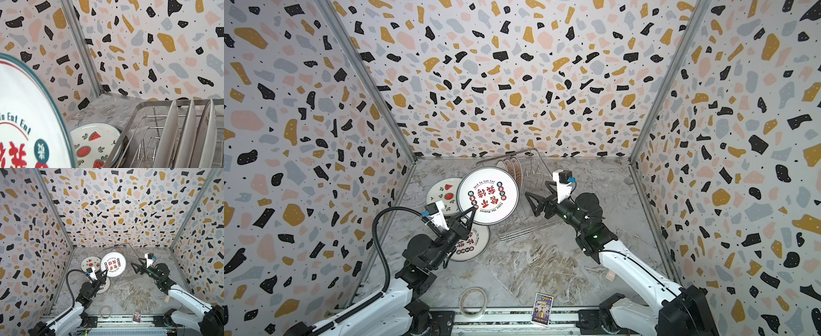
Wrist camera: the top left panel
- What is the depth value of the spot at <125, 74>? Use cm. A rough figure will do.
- About 80 cm.
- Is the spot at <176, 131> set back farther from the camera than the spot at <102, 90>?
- No.
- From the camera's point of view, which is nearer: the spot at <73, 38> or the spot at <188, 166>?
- The nearer one is the spot at <188, 166>.
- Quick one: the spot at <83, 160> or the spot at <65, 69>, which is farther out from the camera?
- Looks like the spot at <65, 69>.
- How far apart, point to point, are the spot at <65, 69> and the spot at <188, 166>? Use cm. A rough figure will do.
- Estimated: 64 cm.
